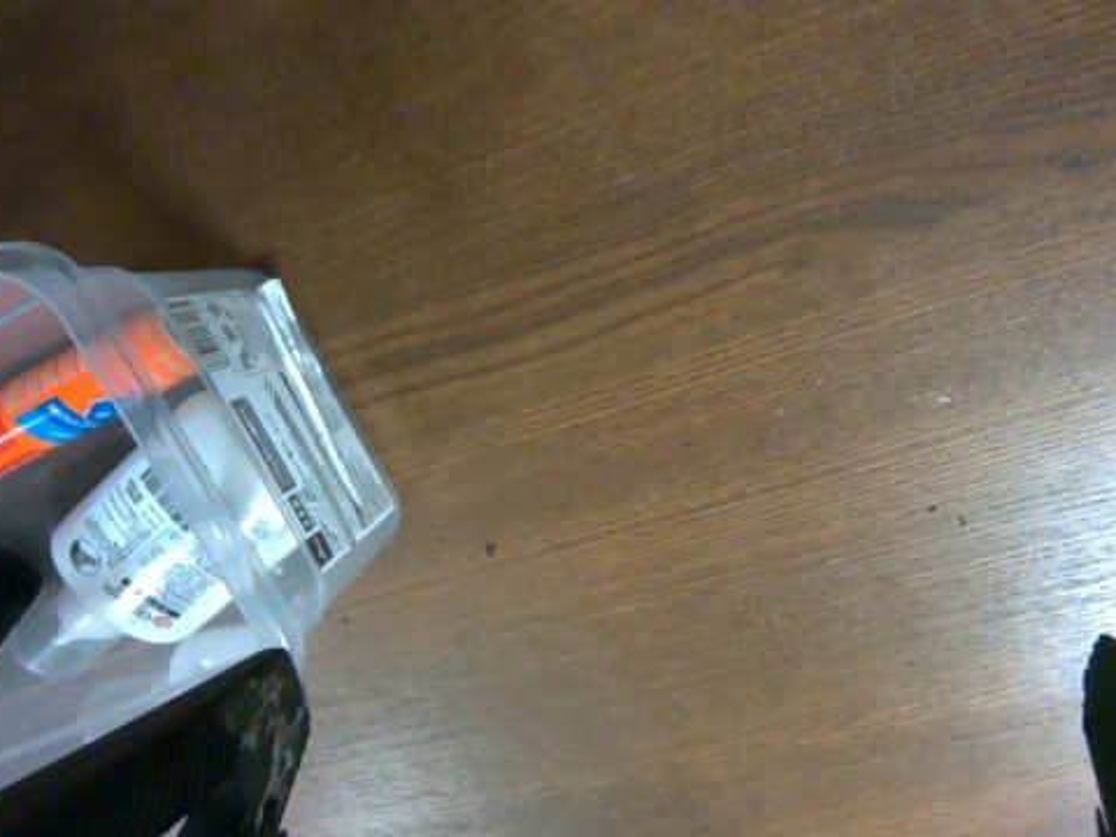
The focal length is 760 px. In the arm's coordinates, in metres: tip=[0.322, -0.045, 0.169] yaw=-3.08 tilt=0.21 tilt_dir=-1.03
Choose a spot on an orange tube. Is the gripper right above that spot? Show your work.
Orange tube: at (49, 405)
Going straight down, the gripper lands at: (716, 392)
Error right in the picture ~ -0.231 m
Error up in the picture ~ -0.004 m
Picture right, in the arm's axes = (cos(yaw), sin(yaw)) = (cos(-3.08), sin(-3.08)) = (-0.998, -0.062)
Picture up, in the arm's axes = (-sin(yaw), cos(yaw)) = (0.062, -0.998)
Move = error right * picture right + error up * picture up = -0.231 * (-0.998, -0.062) + (-0.004) * (0.062, -0.998) = (0.230, 0.018) m
Target = tip + move = (0.322, -0.045) + (0.230, 0.018) = (0.552, -0.027) m
Length of the move = sqrt(0.230**2 + 0.018**2) = 0.231 m
Lined up (within 0.02 m)? 0.231 >= 0.02, so no
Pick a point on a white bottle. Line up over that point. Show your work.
White bottle: at (147, 591)
Going straight down, the gripper lands at: (716, 392)
Error right in the picture ~ -0.204 m
Error up in the picture ~ -0.073 m
Picture right, in the arm's axes = (cos(yaw), sin(yaw)) = (cos(-3.08), sin(-3.08)) = (-0.998, -0.062)
Picture up, in the arm's axes = (-sin(yaw), cos(yaw)) = (0.062, -0.998)
Move = error right * picture right + error up * picture up = -0.204 * (-0.998, -0.062) + (-0.073) * (0.062, -0.998) = (0.199, 0.086) m
Target = tip + move = (0.322, -0.045) + (0.199, 0.086) = (0.521, 0.041) m
Length of the move = sqrt(0.199**2 + 0.086**2) = 0.217 m
Lined up before the move (within 0.02 m)? 0.217 >= 0.02, so no
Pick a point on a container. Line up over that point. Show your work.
Container: at (84, 670)
Going straight down, the gripper lands at: (716, 392)
Error right in the picture ~ -0.263 m
Error up in the picture ~ -0.125 m
Picture right, in the arm's axes = (cos(yaw), sin(yaw)) = (cos(-3.08), sin(-3.08)) = (-0.998, -0.062)
Picture up, in the arm's axes = (-sin(yaw), cos(yaw)) = (0.062, -0.998)
Move = error right * picture right + error up * picture up = -0.263 * (-0.998, -0.062) + (-0.125) * (0.062, -0.998) = (0.255, 0.141) m
Target = tip + move = (0.322, -0.045) + (0.255, 0.141) = (0.577, 0.096) m
Length of the move = sqrt(0.255**2 + 0.141**2) = 0.291 m
Lined up before the move (within 0.02 m)? 0.291 >= 0.02, so no
